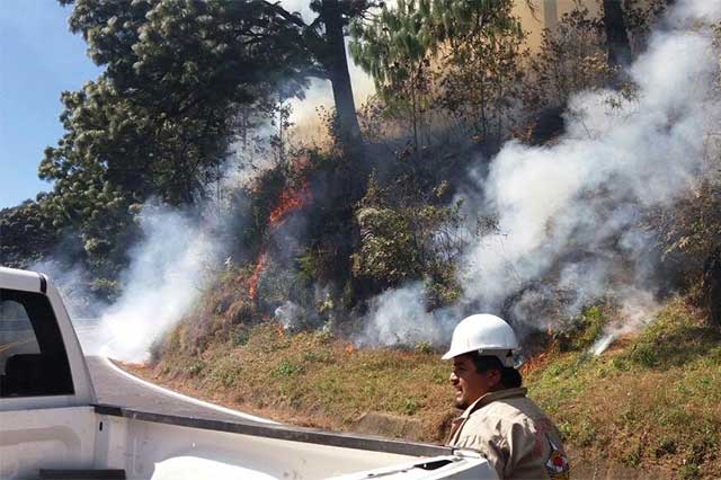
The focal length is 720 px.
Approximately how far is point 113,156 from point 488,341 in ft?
63.0

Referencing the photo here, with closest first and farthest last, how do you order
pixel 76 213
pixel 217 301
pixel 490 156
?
pixel 490 156
pixel 217 301
pixel 76 213

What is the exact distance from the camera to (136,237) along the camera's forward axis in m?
21.6

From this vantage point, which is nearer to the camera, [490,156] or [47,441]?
[47,441]

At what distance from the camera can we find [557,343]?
9.42 meters

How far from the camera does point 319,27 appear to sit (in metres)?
19.3

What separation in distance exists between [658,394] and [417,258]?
5.99 m

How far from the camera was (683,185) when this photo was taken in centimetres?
907

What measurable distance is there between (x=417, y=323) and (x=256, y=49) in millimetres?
10371

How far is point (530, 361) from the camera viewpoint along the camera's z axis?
9680 mm

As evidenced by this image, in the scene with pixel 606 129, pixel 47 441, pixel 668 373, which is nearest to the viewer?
pixel 47 441

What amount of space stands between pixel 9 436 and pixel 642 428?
16.4ft

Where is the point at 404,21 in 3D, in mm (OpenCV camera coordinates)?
(937, -4588, 15195)

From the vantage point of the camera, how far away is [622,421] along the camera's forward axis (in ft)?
20.8

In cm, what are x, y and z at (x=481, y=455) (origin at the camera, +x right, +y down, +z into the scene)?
(38, 67, 225)

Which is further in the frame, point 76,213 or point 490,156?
point 76,213

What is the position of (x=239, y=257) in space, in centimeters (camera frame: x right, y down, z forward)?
(-315, 45, 1877)

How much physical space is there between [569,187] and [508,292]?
1.87 meters

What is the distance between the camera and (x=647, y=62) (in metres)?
11.9

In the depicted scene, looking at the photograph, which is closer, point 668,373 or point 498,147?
point 668,373

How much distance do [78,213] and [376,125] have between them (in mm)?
10690

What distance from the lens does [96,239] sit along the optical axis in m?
22.3

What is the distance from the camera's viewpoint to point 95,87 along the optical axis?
2016cm
